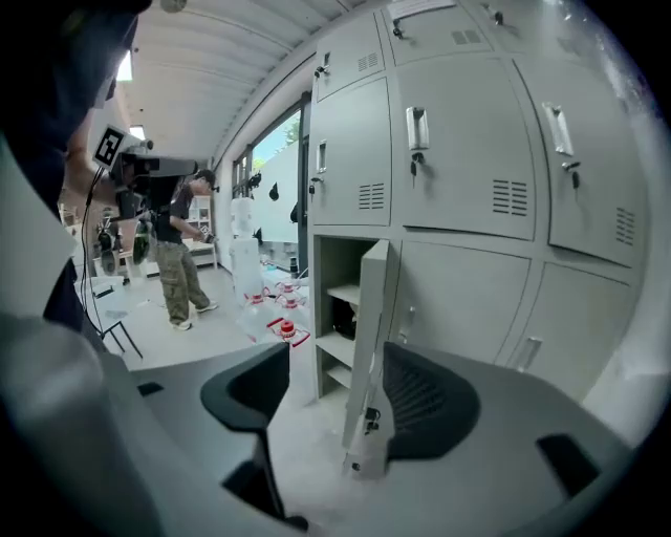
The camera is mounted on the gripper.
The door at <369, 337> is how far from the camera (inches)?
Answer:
6.0 inches
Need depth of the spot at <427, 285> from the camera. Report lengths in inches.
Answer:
12.0 inches
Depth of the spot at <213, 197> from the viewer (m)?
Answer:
3.329 meters
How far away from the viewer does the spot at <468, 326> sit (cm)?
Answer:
25.5 centimeters
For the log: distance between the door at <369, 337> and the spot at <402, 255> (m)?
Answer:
0.232 meters
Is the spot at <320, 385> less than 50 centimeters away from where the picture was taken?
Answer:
No
